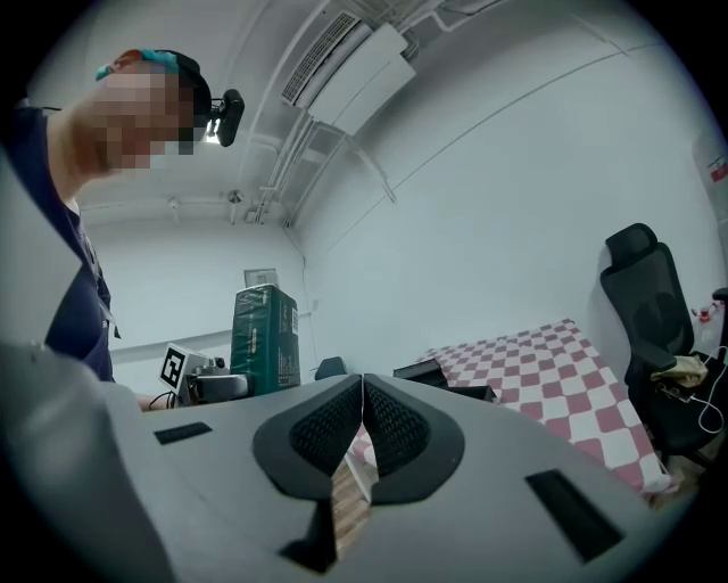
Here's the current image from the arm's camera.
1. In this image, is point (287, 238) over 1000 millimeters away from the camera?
Yes
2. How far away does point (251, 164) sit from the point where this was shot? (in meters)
Approximately 1.669 meters
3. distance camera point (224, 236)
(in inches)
Approximately 79.8 inches
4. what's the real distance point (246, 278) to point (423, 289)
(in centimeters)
Approximately 222.5 centimeters
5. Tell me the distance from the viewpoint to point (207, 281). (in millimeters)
Approximately 1740 millimeters
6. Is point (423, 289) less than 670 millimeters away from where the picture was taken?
No
